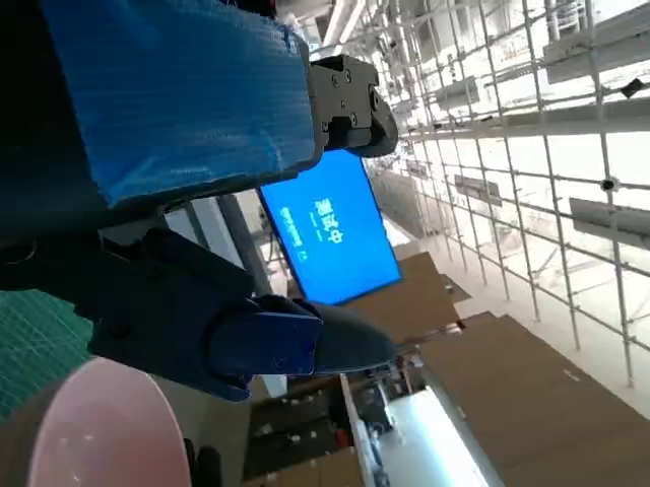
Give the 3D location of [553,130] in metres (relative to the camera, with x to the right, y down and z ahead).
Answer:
(1.818, -0.919, 3.133)

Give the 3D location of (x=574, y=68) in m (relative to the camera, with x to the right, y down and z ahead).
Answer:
(1.747, -1.240, 2.749)

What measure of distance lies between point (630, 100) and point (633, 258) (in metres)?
1.148

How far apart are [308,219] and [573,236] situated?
3.042 m

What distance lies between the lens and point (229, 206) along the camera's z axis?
124.7 cm

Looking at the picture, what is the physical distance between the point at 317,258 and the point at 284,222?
0.548 ft

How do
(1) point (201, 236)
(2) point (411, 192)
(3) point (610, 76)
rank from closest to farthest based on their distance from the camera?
(1) point (201, 236) → (3) point (610, 76) → (2) point (411, 192)

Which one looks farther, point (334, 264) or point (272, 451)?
point (272, 451)

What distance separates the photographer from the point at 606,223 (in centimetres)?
296.6

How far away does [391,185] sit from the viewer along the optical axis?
5.770 metres

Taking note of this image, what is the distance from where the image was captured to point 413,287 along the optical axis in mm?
3790

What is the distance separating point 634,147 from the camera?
2.567 meters

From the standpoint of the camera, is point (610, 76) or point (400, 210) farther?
point (400, 210)

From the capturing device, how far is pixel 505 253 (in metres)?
4.443

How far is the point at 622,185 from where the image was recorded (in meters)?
2.721

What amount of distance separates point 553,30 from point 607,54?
537 millimetres

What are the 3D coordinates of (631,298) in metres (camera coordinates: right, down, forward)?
(2.312, 0.398, 2.965)

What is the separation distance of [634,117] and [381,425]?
8.906 ft

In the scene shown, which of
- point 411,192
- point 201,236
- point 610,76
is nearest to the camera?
point 201,236

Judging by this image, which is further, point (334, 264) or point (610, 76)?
point (610, 76)

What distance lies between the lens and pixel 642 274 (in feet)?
9.235

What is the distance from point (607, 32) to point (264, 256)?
254.5 centimetres

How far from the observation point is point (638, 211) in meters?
2.687
